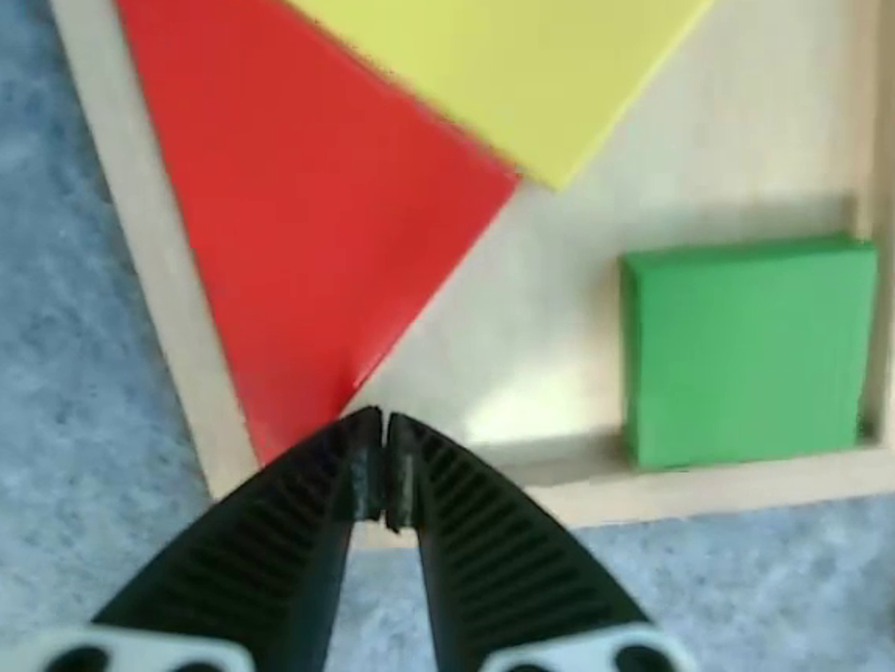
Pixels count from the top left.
A gripper closing on the green square needs an opening of about 1.4in.
As far as I can tell, the red triangle located at (332, 203) is 4.1in from the camera.
The square wooden tray located at (769, 130) and the red triangle located at (332, 203) are 2.6in apart.
